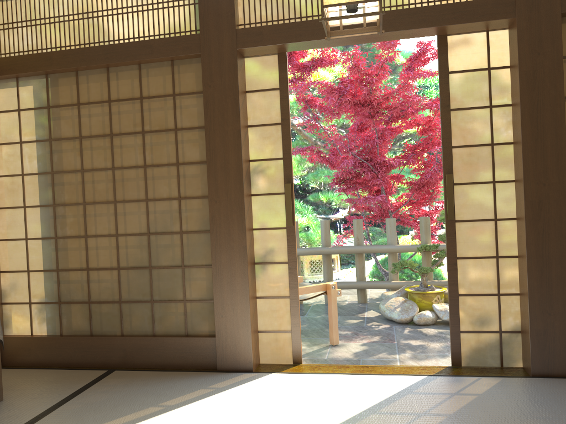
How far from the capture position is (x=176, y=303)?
3583 millimetres

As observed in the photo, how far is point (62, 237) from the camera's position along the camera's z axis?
3.74 meters

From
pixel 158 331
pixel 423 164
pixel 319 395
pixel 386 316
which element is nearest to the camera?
pixel 319 395

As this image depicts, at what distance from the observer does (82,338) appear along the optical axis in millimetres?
3682

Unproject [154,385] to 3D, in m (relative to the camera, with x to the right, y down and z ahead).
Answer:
(-0.84, 1.14, 3.21)

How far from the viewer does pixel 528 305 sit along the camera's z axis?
305 cm

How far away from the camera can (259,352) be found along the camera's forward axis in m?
3.59

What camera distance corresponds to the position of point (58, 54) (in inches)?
142

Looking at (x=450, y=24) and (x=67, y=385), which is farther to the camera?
(x=67, y=385)

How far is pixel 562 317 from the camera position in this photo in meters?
3.01

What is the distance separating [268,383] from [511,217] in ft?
6.30

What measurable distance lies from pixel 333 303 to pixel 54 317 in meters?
2.25

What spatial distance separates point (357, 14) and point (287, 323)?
2.34 meters

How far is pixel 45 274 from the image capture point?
378 cm

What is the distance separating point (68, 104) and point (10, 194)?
85cm

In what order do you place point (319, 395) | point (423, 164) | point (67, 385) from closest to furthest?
point (319, 395) → point (67, 385) → point (423, 164)

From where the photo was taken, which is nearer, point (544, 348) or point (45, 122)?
point (544, 348)

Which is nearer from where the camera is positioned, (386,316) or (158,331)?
(158,331)

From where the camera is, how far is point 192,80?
11.5 feet

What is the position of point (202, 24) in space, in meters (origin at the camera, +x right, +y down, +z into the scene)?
(-0.56, -1.30, 3.40)

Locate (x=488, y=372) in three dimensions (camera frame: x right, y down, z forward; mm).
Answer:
(1332, 1039, 3170)

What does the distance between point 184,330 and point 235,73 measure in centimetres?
187

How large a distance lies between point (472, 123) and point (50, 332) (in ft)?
11.3
